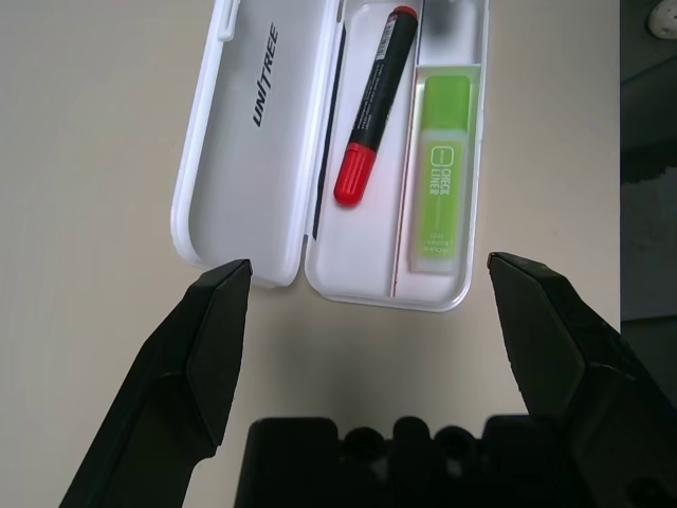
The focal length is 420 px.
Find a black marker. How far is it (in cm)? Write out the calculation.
Position in the image: (372, 104)
Edge pixels: (361, 102), (389, 111)
Size in the image = sqrt((389 - 361)^2 + (111 - 102)^2) = 29 px
Real size ≈ 1.7 cm
Depth = focal length * real size / size in the image = 420 * 1.7 / 29 = 24.6 cm
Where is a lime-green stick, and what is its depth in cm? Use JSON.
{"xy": [439, 180], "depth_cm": 22.0}
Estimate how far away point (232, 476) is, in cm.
21.4
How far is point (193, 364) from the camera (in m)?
0.082
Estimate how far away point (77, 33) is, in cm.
30.5
